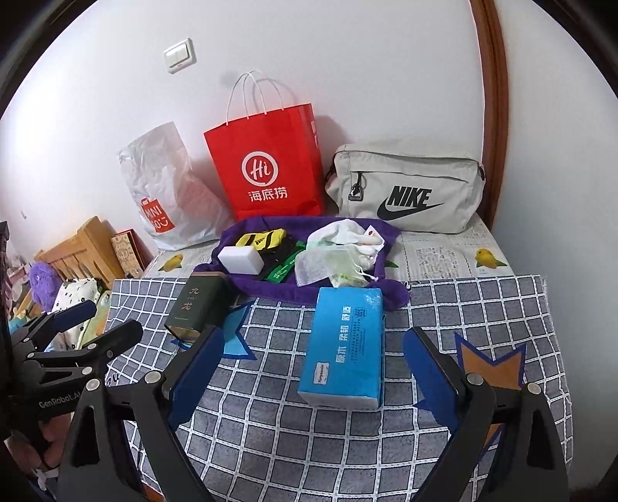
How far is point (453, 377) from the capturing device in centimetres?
6.9

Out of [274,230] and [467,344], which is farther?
[274,230]

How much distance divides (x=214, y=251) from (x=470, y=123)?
728mm

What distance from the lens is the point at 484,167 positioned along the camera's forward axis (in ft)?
1.680

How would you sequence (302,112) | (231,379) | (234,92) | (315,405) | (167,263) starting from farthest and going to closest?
1. (167,263)
2. (234,92)
3. (302,112)
4. (231,379)
5. (315,405)

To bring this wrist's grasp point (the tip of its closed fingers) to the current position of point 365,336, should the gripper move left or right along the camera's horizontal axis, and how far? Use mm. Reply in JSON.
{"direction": "right", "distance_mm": 59}

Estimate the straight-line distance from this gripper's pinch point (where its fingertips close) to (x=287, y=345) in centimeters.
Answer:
23.0

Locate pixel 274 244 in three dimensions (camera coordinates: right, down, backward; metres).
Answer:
(-0.081, -0.037, -0.480)

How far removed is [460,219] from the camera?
0.443 meters

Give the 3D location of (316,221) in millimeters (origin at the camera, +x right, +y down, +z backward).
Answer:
(6, -90, -522)

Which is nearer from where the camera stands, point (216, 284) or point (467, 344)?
point (467, 344)

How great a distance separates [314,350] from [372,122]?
531mm

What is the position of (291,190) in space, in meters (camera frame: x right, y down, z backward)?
(-0.049, -0.161, -0.512)

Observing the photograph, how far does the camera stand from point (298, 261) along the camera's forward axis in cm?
41.2

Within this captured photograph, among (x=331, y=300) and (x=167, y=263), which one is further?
(x=167, y=263)

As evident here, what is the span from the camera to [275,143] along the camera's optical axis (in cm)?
44.2

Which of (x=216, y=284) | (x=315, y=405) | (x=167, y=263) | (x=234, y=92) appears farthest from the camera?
(x=167, y=263)

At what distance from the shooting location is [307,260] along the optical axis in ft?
1.344

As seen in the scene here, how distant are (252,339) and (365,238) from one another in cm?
25.7

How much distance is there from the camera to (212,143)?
1.490 feet

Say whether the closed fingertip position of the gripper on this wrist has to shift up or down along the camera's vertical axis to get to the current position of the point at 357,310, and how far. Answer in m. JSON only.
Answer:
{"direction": "down", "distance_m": 0.024}

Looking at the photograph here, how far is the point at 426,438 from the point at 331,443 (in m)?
0.111

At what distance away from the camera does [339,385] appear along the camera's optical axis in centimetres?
22.7

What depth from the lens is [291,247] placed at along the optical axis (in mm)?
496

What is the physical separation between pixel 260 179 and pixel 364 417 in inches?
19.41

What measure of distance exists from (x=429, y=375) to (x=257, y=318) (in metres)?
0.332

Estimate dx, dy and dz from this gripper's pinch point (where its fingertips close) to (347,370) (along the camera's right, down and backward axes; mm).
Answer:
(35, 81, -109)
